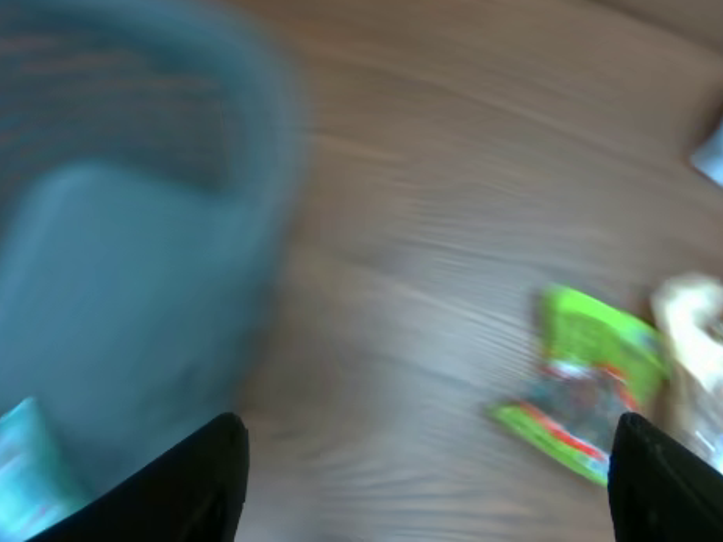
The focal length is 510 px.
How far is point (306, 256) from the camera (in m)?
0.495
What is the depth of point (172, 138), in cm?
50.1
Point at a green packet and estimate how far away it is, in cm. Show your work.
Pixel: (601, 375)
Edges: (547, 452), (617, 311)
Apparent size = √((617 - 547)² + (452 - 311)²) = 157 px
True size ≈ 15.1 cm
Distance from the camera = focal length × true size / apparent size = 510 × 15.1 / 157 = 49.1 cm
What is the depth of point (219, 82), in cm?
51.7
